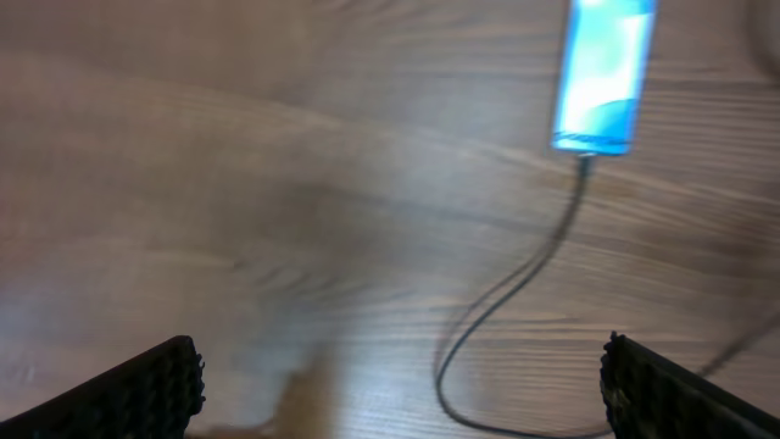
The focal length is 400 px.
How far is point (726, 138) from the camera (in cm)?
40.7
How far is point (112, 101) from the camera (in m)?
0.39
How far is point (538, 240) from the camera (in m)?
0.41
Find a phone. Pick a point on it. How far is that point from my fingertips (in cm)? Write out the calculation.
Where the fingertips would meet: at (387, 360), depth ≈ 9.5 cm
Phone: at (611, 23), depth ≈ 38.4 cm
Ahead = object depth - fingertip depth = 38.4 - 9.5 = 28.9 cm
Right of the fingertips ≈ 21.6 cm
Down from the fingertips ≈ -22.6 cm
Total distance = √(ahead² + right² + down²) = √(28.9² + 21.6² + (-22.6)²) = 42.6 cm
